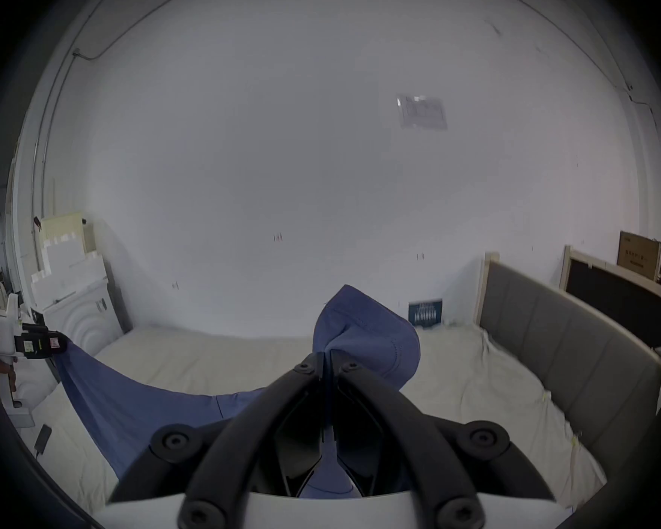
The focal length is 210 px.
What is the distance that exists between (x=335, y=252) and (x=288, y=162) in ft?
1.403

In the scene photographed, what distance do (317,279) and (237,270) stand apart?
37.5 centimetres

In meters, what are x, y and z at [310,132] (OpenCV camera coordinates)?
(-0.080, -0.539, 0.763)

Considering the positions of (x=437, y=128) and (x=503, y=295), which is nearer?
(x=503, y=295)

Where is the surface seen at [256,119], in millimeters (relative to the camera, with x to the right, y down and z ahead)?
(-322, -623, 749)

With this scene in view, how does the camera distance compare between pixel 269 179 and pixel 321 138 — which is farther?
pixel 269 179

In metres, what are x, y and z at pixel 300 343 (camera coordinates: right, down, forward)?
(-0.136, 0.358, 0.924)

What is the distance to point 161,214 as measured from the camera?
0.871 m

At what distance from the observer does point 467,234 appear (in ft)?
2.775

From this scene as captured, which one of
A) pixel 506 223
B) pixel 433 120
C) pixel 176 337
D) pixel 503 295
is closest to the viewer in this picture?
pixel 503 295

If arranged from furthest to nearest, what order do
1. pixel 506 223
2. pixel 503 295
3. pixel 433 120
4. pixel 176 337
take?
1. pixel 176 337
2. pixel 506 223
3. pixel 433 120
4. pixel 503 295

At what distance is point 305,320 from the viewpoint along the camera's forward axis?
38.32 inches

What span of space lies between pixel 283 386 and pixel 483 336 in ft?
3.047

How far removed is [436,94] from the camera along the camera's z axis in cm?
68.0

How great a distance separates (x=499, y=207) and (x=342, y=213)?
774mm

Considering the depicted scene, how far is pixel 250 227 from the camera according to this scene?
2.879 feet

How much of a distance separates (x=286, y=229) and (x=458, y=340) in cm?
85.7

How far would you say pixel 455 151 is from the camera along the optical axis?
0.753 m

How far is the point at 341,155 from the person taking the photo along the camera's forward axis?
0.788 m

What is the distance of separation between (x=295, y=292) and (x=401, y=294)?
481 millimetres

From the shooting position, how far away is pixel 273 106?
73.2 cm

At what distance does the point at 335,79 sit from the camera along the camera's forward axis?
689 millimetres
